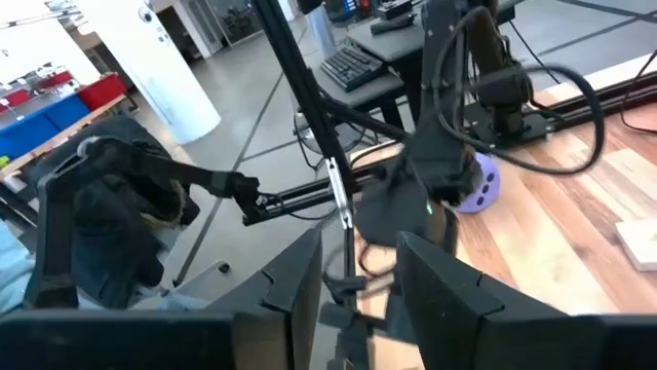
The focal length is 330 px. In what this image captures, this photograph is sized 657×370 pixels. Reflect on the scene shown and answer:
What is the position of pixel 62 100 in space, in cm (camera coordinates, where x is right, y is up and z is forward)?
(-232.7, 75.3, 288.8)

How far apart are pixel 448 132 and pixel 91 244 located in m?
1.311

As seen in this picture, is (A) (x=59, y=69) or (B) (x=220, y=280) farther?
(A) (x=59, y=69)

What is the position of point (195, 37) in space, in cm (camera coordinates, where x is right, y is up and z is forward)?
(-248.7, 278.6, 620.7)

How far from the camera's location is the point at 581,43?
2.675 m

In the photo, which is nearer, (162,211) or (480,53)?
(480,53)

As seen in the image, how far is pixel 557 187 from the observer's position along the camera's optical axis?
1.830ft

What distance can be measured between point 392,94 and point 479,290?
1.024m

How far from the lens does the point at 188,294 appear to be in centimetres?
194.3

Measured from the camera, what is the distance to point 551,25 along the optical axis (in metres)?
3.169

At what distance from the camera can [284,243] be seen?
2.128 meters

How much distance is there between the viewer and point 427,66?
1.205 feet

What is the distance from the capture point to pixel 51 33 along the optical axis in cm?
448.7

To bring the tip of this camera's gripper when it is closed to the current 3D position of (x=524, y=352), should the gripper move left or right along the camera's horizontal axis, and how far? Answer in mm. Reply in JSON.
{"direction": "right", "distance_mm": 18}

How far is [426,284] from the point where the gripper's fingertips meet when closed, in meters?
0.032

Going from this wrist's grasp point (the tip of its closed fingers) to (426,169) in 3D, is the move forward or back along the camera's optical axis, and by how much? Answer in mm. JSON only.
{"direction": "forward", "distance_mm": 237}

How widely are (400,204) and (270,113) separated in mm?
4112

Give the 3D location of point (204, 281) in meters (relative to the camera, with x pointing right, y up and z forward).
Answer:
(-0.775, -0.592, 2.086)

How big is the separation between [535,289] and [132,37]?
443.5cm

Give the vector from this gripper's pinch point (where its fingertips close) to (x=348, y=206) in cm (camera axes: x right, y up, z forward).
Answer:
(3.2, -2.2, 59.3)

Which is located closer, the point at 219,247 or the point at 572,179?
the point at 572,179

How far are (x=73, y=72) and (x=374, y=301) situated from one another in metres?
5.809

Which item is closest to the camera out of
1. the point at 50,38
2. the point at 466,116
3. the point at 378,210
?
the point at 378,210

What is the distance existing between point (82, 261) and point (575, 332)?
1508 millimetres

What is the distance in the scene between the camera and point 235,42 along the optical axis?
6.668m

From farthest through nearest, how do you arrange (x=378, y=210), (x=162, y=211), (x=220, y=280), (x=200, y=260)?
1. (x=200, y=260)
2. (x=220, y=280)
3. (x=162, y=211)
4. (x=378, y=210)

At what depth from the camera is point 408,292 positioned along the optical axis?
9.1 cm
